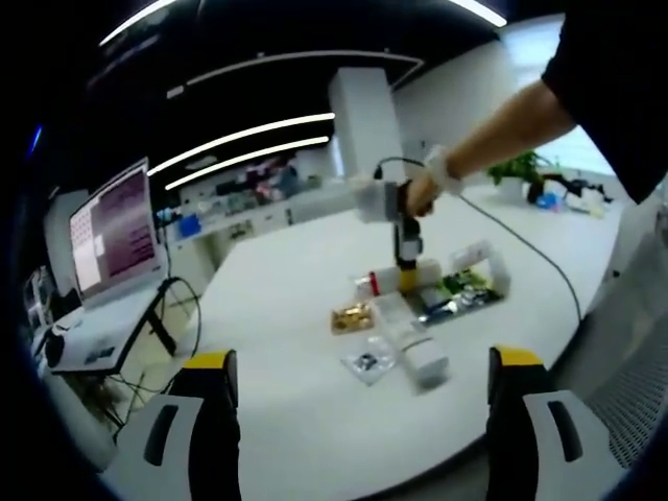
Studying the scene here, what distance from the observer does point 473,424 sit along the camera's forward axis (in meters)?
0.141

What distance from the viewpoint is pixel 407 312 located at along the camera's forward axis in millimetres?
297

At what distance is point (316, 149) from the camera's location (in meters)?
4.788

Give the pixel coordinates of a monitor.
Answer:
(110, 230)

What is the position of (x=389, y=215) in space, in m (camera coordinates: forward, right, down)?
(0.318, 0.049, -0.060)

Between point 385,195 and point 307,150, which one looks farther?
point 307,150

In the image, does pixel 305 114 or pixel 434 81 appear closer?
pixel 434 81

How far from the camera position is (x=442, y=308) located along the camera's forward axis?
31.3 cm

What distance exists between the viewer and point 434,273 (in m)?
0.368

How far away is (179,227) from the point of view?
208.4 centimetres

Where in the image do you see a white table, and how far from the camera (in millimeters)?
(303, 313), 377 millimeters

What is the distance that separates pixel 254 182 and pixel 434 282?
5.098 meters

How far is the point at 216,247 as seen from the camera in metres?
2.715

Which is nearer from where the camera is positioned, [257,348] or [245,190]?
[257,348]

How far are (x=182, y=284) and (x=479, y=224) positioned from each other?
2.959 m

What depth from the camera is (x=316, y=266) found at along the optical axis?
0.564 m

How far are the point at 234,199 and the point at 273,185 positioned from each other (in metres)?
1.022

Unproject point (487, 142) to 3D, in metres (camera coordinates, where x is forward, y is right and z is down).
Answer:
(0.240, 0.184, -0.161)

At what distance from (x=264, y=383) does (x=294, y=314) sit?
0.508 ft
